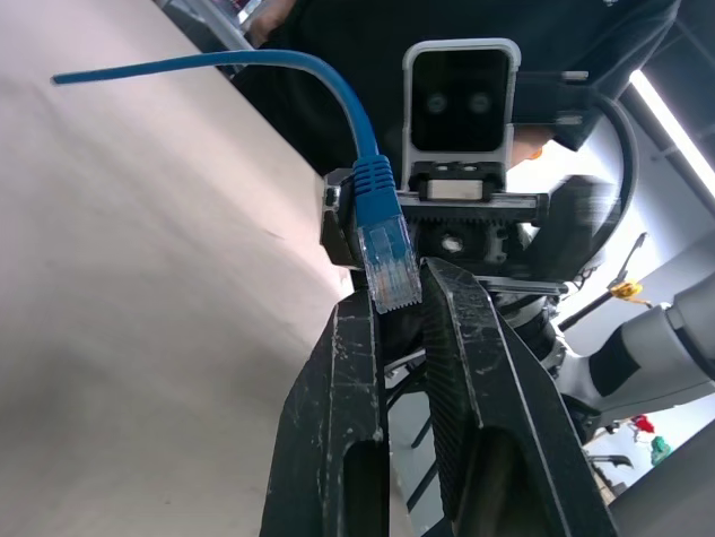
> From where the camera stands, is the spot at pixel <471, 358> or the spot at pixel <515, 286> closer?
The spot at pixel <471, 358>
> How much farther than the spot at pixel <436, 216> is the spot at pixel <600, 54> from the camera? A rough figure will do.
Approx. 50 centimetres
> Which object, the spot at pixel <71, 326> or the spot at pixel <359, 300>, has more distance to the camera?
The spot at pixel <71, 326>
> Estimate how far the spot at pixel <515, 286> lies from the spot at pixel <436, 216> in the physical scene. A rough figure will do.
Approx. 4 centimetres
